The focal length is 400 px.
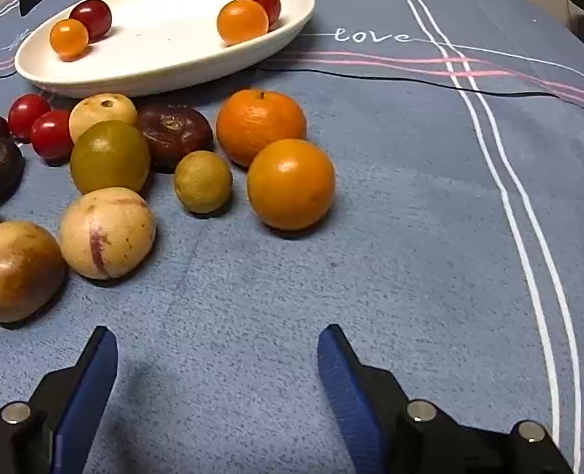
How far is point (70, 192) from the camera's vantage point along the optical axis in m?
0.188

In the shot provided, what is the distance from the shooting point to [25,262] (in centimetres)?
12.7

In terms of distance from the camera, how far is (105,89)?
211mm

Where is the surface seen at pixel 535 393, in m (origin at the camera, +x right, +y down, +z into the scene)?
(0.093, 0.056, 0.120)

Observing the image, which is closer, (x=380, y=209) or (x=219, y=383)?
(x=219, y=383)

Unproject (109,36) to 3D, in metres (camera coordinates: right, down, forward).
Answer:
(-0.165, -0.192, 0.315)

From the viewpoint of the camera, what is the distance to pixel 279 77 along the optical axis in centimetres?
25.5

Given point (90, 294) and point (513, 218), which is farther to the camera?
point (513, 218)

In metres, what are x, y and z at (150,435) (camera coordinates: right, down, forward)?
(-0.043, 0.064, 0.111)

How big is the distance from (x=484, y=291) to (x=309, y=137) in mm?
120

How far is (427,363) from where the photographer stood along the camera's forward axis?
0.132 m

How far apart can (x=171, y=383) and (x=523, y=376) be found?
0.128 metres

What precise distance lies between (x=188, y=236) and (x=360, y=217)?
7.6cm

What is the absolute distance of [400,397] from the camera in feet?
0.279

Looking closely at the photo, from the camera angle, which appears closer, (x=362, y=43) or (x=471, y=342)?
(x=471, y=342)

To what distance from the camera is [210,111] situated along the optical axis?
231mm

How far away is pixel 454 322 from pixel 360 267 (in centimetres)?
4.4

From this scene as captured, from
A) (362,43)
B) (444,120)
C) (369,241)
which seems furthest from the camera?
(362,43)

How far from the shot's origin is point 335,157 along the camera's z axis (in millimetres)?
202

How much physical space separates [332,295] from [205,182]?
0.071 meters

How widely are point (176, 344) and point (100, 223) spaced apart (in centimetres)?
5.4

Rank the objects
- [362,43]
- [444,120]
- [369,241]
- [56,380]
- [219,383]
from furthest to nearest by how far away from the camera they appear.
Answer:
[362,43] → [444,120] → [369,241] → [219,383] → [56,380]

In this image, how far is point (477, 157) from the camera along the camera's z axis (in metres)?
0.205
